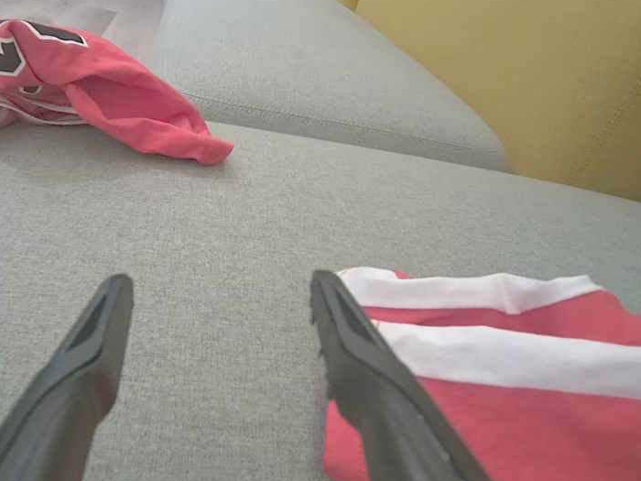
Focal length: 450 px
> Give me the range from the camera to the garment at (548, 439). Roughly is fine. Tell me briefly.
178mm or so.
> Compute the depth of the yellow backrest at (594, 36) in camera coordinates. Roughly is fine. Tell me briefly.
It's about 697mm away.
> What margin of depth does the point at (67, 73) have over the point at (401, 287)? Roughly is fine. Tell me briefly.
42mm more distance.
